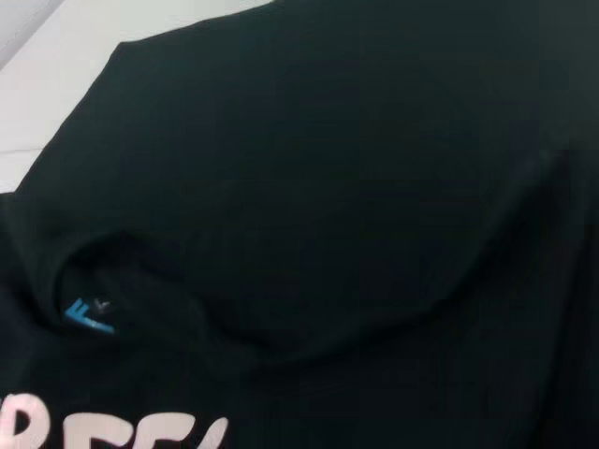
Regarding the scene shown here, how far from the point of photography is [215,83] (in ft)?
1.613

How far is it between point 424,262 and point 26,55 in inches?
28.61

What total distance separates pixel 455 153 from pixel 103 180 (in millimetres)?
293

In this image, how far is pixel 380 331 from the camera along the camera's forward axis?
0.263 metres

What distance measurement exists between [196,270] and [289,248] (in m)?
0.064

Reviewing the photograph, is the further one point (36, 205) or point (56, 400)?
point (36, 205)

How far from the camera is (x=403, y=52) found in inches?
15.71

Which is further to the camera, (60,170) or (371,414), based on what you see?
(60,170)

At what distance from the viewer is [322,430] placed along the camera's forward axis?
247 millimetres

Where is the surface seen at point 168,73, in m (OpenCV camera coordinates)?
(-0.131, -0.146, 0.546)

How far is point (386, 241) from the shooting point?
0.298 metres

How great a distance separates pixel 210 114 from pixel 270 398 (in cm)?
26.6

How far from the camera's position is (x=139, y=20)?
26.68 inches

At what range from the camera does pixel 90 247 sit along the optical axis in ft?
1.319

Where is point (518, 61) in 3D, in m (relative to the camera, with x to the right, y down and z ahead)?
(0.127, -0.098, 0.342)

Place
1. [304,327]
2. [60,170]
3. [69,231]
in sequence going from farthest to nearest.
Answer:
[60,170], [69,231], [304,327]

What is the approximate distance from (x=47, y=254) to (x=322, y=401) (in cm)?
26.3

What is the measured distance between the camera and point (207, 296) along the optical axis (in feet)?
1.080

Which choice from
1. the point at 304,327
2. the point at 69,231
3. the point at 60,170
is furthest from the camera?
the point at 60,170

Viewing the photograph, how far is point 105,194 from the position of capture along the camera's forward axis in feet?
1.491

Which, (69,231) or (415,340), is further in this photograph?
(69,231)

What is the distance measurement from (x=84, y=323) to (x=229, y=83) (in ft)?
0.760

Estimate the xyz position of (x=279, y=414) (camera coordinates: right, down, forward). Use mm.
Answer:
(-12, 87, 261)
